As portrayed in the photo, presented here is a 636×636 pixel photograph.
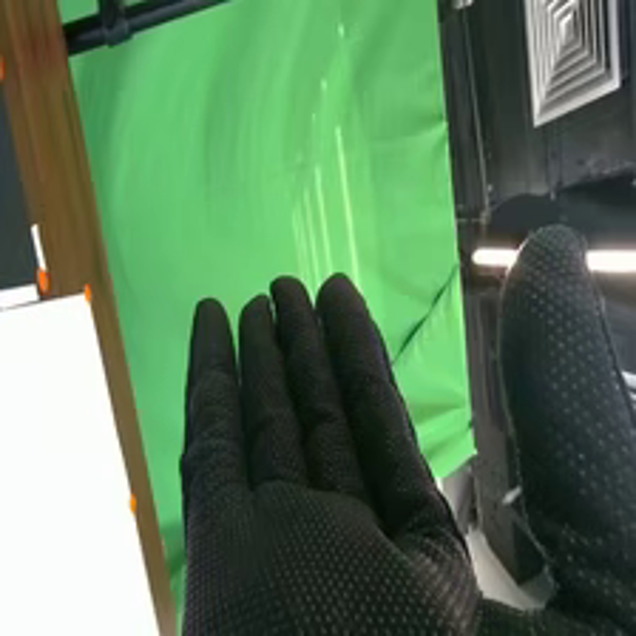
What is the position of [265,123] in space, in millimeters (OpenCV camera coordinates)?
(-210, -408, 1209)

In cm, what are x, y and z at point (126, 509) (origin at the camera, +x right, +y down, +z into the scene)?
(-22.7, 12.7, 37.0)

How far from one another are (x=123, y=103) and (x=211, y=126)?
291 millimetres

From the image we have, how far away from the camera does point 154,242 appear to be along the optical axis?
3.854ft

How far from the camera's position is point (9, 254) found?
267 mm

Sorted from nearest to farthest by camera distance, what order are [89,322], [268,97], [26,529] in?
[26,529] < [89,322] < [268,97]

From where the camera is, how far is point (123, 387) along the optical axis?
405 mm

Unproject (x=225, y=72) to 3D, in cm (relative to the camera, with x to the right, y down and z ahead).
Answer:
(-34.4, -49.4, 115.3)

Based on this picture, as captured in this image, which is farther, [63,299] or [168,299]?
[168,299]

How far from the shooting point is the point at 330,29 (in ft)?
4.045

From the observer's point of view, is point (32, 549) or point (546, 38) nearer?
point (32, 549)

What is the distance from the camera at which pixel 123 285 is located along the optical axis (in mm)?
1172

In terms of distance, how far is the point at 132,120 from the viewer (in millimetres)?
1108

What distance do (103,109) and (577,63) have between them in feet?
6.058

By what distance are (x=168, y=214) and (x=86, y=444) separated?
95.3 centimetres

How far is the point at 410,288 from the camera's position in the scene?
54.08 inches

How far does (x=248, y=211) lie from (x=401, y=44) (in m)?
0.710

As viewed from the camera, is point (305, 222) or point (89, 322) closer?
point (89, 322)

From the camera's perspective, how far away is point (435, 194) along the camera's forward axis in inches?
51.75

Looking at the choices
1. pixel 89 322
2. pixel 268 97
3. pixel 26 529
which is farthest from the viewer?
pixel 268 97

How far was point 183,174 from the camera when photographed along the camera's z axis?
1.166 metres

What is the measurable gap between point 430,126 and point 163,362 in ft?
3.861

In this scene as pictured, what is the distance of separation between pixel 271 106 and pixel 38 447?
1.071 meters
